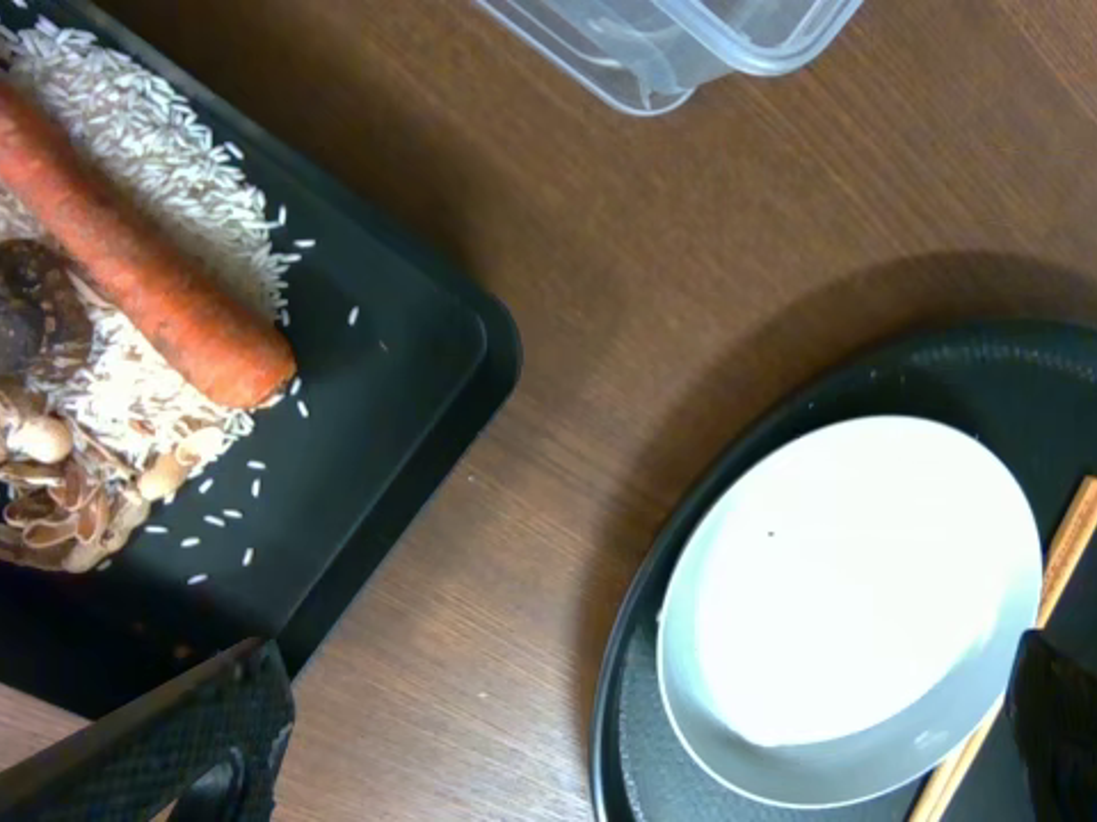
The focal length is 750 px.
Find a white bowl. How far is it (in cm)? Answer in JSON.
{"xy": [853, 594], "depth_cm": 34.3}
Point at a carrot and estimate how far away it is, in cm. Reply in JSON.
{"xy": [220, 343], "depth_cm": 22.7}
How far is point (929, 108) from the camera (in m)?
0.308
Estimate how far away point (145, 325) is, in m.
0.224
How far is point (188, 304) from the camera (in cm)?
22.4
